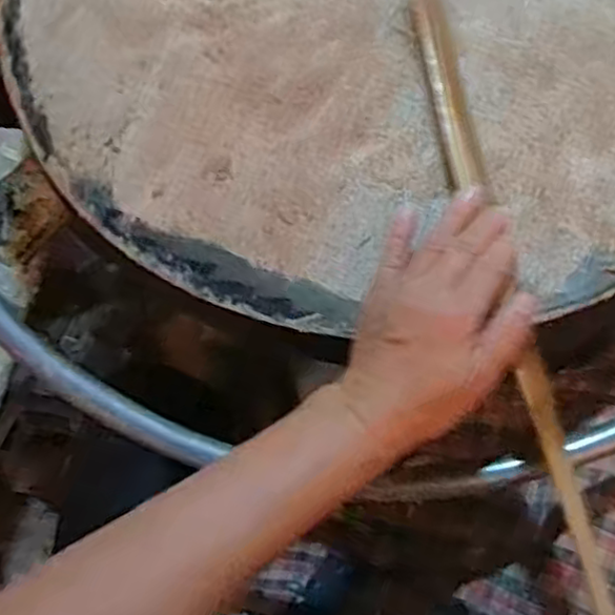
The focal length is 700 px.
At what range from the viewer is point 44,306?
141.2cm

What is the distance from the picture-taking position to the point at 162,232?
0.506 meters

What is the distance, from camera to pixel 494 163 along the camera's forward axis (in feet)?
1.507

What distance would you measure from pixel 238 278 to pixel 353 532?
0.250 metres

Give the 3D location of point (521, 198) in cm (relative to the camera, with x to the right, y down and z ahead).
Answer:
(14.5, -7.4, 45.0)

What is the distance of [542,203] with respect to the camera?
1.466 ft

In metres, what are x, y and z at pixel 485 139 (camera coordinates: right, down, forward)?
(0.123, -0.118, 0.464)

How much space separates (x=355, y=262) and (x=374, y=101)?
0.392ft

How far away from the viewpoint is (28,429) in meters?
1.323

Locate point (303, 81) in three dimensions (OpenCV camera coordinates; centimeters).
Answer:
(-0.1, -16.6, 50.8)

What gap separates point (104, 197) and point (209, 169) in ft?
0.240

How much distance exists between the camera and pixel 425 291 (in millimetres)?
400

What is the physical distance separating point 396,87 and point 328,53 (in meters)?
0.061

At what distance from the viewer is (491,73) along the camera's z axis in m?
0.477

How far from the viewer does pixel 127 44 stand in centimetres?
54.5

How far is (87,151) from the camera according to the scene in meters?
0.535

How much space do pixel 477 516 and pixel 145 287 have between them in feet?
3.356
